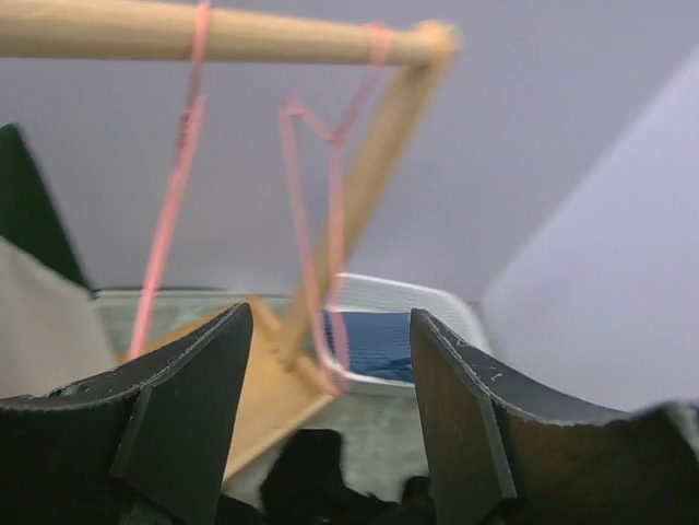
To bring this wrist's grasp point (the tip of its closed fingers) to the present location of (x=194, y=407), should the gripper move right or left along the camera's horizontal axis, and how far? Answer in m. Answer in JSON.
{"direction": "left", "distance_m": 0.029}

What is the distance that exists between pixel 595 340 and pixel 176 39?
2.888 ft

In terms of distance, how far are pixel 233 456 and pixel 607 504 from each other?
66.1 centimetres

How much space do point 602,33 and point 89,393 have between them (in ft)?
2.634

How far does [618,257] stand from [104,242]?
91.7 cm

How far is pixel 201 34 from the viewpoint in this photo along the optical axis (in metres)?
0.227

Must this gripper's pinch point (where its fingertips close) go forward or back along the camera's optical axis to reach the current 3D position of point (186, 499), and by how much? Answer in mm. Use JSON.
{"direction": "back", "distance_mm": 57}

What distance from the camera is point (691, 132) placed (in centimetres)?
70.5

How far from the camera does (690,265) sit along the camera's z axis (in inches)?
27.52

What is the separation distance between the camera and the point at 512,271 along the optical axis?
40.02 inches

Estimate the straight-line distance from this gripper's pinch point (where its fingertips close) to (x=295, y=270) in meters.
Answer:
0.720

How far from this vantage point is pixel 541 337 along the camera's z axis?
93.9cm

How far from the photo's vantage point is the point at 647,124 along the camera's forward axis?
30.20 inches

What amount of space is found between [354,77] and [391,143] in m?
0.195

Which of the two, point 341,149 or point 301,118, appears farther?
point 341,149

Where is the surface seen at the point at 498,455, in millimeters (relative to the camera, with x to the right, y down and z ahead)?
(22, 28, 63)

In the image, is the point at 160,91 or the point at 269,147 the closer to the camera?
the point at 160,91

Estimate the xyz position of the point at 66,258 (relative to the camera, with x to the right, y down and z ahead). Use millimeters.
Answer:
(-293, -7, 440)

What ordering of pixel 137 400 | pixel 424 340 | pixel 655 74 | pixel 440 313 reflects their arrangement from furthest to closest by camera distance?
pixel 440 313
pixel 655 74
pixel 424 340
pixel 137 400

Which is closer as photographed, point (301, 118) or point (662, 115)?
point (301, 118)

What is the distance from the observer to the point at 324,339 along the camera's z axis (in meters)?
0.753

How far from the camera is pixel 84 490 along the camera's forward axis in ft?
0.199

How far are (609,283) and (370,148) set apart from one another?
1.997 ft

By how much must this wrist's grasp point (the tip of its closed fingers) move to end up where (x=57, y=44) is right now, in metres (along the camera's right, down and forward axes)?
(-0.126, -0.118, 0.042)

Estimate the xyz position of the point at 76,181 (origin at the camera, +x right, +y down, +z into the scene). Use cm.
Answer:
(-38.4, -11.9, 60.0)

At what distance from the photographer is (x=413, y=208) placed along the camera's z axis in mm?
816

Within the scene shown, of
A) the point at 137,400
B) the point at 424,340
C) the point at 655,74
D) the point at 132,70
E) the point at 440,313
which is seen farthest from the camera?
the point at 440,313
